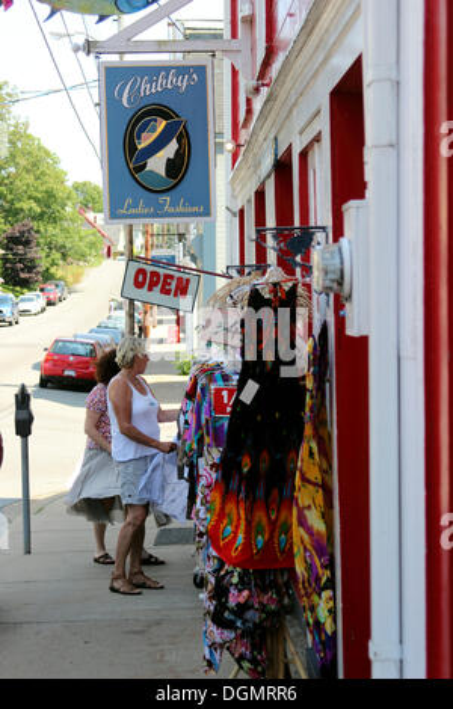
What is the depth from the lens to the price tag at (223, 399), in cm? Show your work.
Opposite edges: (225, 385), (224, 417)
True size across the line of sight ≈ 15.7 cm
Apparent size = √((225 - 224)² + (417 - 385)²) = 32 px
Focal length ≈ 970 px
Depth = focal length × true size / apparent size = 970 × 15.7 / 32 = 475.9 cm
